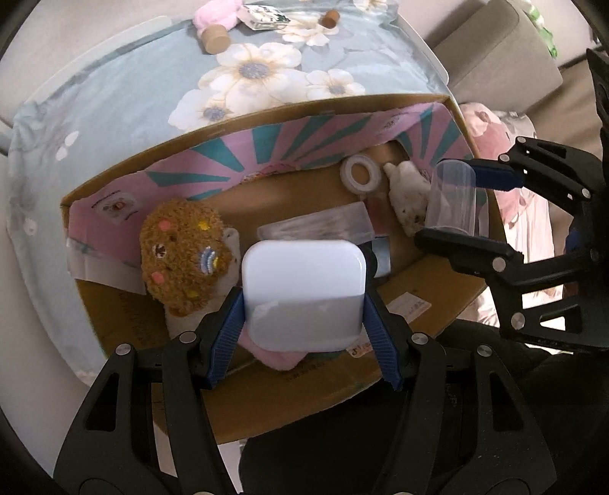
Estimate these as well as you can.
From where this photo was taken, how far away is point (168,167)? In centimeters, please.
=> approximately 13.4 cm
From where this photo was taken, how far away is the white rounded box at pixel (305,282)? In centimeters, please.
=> approximately 10.9 cm
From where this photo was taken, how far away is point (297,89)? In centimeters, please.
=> approximately 22.6 cm
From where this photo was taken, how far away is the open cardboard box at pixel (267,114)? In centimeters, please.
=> approximately 12.2 cm
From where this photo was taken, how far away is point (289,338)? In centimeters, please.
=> approximately 11.2 cm
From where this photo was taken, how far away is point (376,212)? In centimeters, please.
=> approximately 22.7 cm
